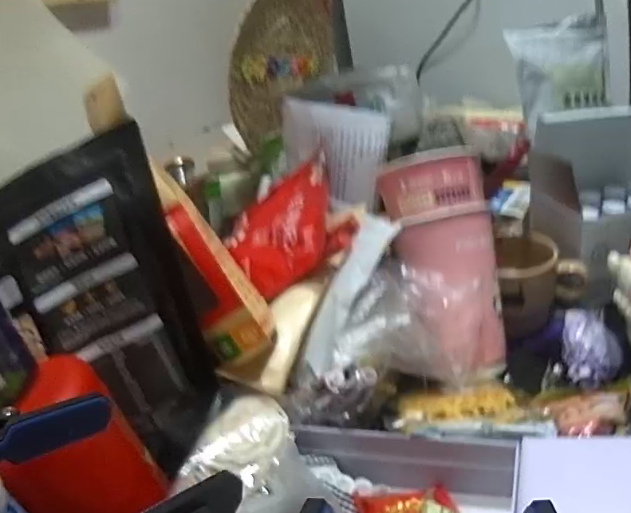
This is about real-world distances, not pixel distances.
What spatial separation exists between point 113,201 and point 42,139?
0.212 metres

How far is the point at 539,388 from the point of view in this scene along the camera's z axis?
0.364 meters

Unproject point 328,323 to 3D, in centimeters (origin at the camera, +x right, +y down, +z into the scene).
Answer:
(1.0, 5.0, 36.6)

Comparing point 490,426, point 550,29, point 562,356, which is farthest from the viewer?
point 550,29

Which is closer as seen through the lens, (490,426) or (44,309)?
(490,426)

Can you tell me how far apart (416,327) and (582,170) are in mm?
287

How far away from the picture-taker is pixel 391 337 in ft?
0.957

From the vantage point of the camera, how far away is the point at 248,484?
0.869 feet

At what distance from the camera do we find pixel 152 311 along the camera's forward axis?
0.342 metres

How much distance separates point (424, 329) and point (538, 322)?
15.6cm

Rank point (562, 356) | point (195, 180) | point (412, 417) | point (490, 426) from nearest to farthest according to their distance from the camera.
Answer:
point (490, 426) → point (412, 417) → point (562, 356) → point (195, 180)

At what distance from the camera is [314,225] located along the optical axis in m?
0.428

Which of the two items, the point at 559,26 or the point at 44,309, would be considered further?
the point at 559,26

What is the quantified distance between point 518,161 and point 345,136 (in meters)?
0.159

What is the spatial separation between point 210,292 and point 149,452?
141 millimetres

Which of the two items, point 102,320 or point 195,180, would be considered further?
point 195,180

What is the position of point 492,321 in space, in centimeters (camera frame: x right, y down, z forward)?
(13.3, 4.7, 35.1)

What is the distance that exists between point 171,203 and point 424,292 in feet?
0.615

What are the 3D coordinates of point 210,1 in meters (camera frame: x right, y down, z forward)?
(-0.181, -0.404, 0.690)

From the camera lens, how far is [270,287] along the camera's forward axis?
0.434m

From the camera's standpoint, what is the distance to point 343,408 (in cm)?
32.0

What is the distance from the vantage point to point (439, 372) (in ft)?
1.070

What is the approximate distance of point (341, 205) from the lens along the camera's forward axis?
462 mm
